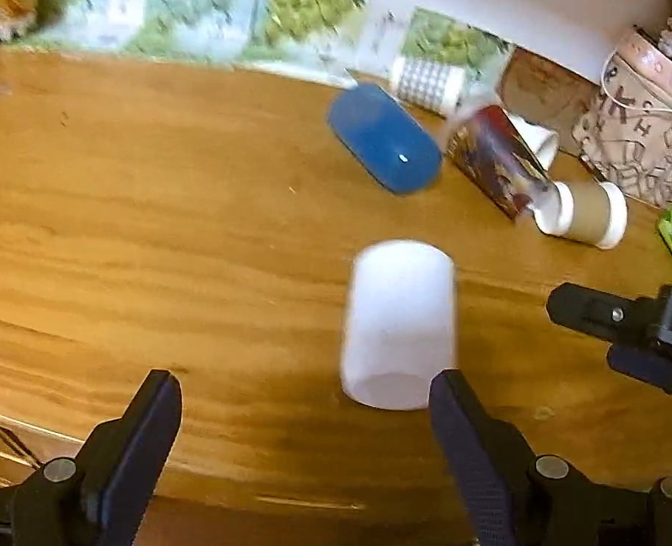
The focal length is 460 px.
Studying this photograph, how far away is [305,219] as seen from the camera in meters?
0.360

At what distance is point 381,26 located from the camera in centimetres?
56.0

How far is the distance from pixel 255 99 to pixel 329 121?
102 mm

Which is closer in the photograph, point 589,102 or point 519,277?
point 519,277

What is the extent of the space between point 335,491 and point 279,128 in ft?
1.114

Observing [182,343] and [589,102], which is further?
[589,102]

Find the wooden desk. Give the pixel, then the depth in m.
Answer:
(41, 224), 0.286 m

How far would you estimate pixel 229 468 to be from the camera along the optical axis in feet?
0.730

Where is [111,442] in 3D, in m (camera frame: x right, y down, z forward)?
(-0.047, 0.037, 0.083)

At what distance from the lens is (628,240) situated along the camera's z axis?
49.8cm

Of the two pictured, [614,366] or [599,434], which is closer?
[614,366]

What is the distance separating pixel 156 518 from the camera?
0.783 m

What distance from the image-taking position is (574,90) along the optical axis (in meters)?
0.613

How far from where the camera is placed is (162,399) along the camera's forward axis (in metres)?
0.102

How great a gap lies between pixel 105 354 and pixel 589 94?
0.744m

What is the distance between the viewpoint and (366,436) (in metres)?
0.255

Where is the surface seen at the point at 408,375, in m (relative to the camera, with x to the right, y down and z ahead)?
(0.041, 0.057, 0.249)

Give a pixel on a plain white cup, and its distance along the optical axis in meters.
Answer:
(399, 324), 0.255 meters

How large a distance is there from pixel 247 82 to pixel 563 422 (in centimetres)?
47.0
